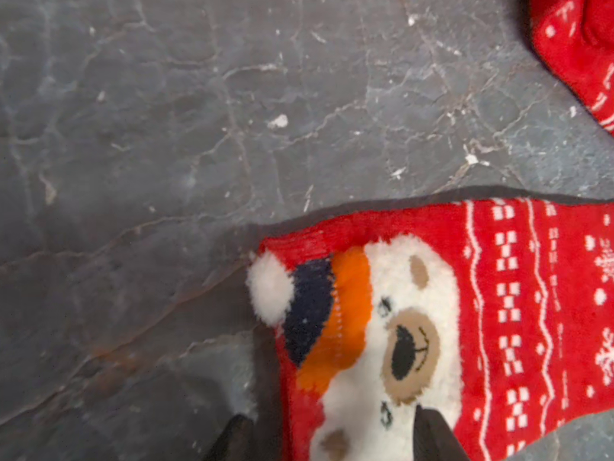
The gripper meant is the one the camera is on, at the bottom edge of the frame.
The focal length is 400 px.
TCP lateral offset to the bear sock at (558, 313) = right by 0.08m
